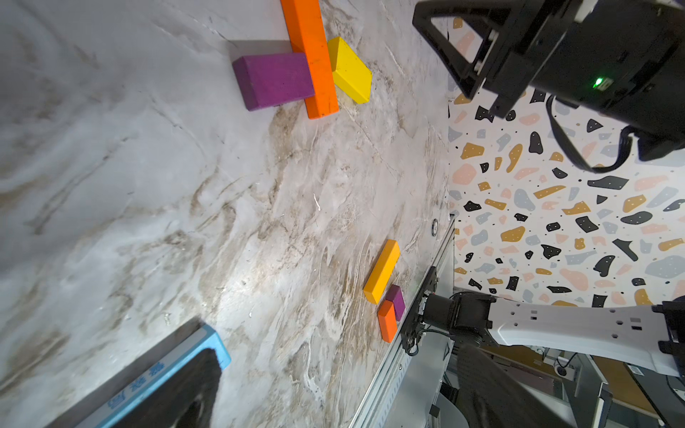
How far left or right, up or down, and forward or back must the fingertips move to reach the short purple block near x=274, y=77? [metres]
=> 0.044 m to the left, 0.096 m up, 0.130 m forward.
How far the fingers are from the long orange block near x=386, y=312? [metres]
=> 0.297 m.
